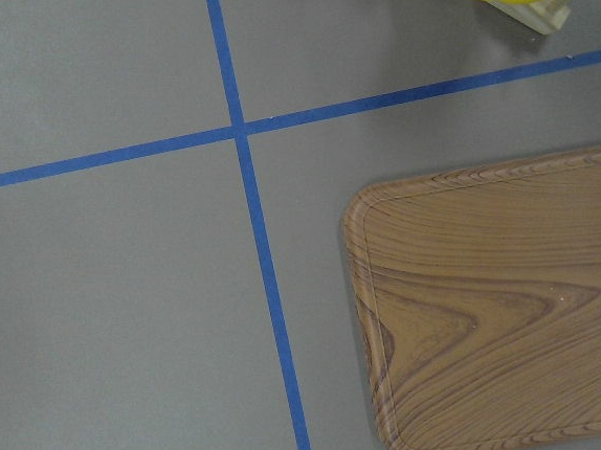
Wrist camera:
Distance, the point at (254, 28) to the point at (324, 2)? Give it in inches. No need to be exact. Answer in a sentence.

A straight line from the point at (254, 28) to the point at (324, 2) would be 2 in long.

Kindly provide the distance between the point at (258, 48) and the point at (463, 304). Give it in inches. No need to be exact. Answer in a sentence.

Measured point to point, the point at (258, 48) and the point at (463, 304) are 10 in apart.

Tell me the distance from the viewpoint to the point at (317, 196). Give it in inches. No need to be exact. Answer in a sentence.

The distance between the lens and the point at (317, 196) is 15 in.

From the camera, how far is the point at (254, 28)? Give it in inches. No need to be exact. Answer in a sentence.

From the lens, the point at (254, 28) is about 15 in away.

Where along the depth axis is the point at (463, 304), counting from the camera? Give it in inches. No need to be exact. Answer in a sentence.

The distance from the camera to the point at (463, 304) is 14 in.

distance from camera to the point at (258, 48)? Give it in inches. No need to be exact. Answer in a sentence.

Seen from the camera, the point at (258, 48) lies at a depth of 15 in.

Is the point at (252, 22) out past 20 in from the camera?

no

